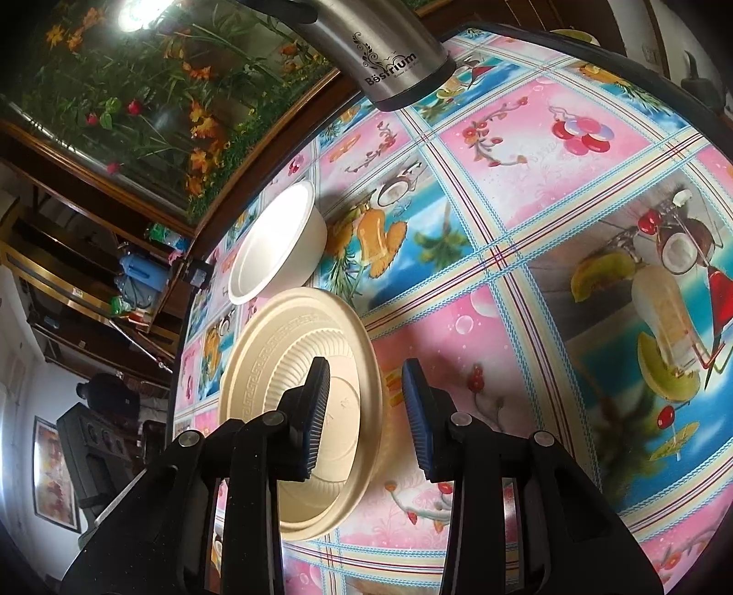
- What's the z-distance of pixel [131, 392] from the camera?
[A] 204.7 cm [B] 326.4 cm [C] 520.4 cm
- A
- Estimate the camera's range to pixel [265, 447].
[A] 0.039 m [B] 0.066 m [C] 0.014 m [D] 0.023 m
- B
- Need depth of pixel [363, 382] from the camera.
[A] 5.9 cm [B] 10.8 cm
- B
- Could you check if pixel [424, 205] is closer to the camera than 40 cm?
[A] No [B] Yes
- B
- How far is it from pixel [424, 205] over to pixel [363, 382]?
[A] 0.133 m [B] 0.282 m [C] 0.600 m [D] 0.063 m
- A
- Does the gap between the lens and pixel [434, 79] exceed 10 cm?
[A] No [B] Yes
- B
